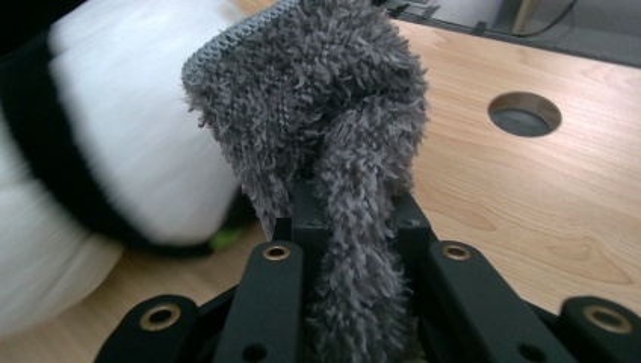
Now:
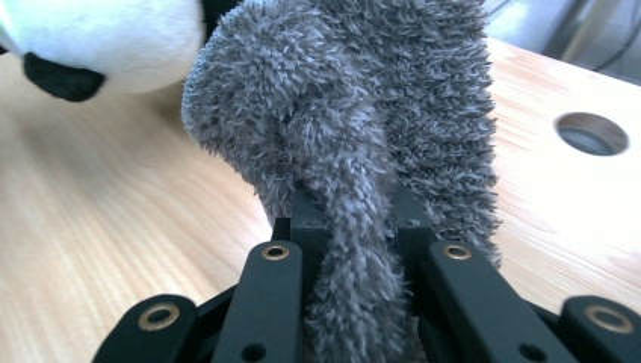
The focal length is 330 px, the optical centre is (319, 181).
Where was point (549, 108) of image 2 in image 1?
[481, 92]
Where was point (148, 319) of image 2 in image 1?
on the gripper
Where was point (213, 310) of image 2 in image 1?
on the gripper
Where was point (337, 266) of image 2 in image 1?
moved
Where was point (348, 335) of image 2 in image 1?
moved
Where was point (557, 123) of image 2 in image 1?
[489, 107]
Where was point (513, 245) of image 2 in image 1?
hidden
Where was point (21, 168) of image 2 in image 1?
out of view
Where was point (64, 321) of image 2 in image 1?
out of view
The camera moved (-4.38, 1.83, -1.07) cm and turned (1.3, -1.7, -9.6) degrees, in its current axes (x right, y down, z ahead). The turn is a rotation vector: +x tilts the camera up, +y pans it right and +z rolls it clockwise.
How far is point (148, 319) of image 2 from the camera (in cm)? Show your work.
In image 1: it moves with the camera, so can't triangulate
Estimated depth ≈ 5.6 cm
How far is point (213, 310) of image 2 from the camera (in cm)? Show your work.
In image 1: it moves with the camera, so can't triangulate
Estimated depth ≈ 6.5 cm
